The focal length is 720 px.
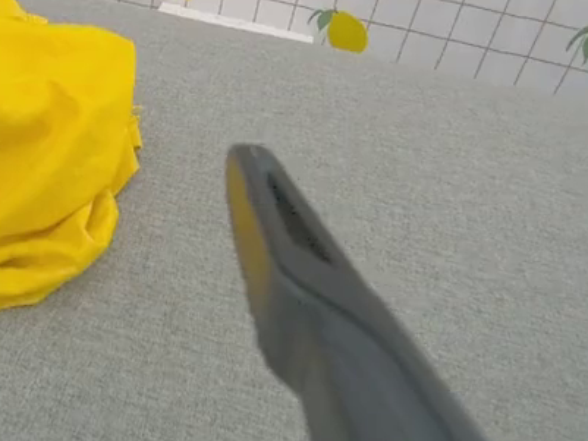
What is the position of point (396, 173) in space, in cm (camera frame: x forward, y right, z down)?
(38.5, 4.7, -2.4)

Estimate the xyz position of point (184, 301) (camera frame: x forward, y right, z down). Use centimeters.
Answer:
(28.4, -4.2, 3.1)

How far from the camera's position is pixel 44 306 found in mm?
262

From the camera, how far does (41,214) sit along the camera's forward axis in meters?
0.255

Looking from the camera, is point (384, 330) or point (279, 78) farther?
point (279, 78)

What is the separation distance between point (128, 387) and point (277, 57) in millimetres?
272

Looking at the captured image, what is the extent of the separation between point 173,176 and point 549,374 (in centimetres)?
16.2

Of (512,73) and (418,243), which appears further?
(512,73)

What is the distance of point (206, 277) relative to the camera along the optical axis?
0.972 feet

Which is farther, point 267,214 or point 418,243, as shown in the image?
point 418,243

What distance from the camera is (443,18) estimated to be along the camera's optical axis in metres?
0.987

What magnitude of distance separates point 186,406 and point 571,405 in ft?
0.450

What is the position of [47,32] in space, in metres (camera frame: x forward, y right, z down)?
(0.268, -0.094, -0.074)

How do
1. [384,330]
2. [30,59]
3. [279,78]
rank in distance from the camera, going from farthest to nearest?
1. [279,78]
2. [30,59]
3. [384,330]

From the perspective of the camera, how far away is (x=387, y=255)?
0.335 metres

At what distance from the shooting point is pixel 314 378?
8.8 centimetres

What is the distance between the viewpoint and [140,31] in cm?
45.3

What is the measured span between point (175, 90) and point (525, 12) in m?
0.693

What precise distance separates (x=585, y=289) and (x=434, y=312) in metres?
0.073

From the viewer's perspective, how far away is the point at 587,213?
398mm

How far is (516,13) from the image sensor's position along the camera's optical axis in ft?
3.212

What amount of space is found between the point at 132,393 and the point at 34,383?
34 mm

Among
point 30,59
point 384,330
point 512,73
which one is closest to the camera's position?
point 384,330
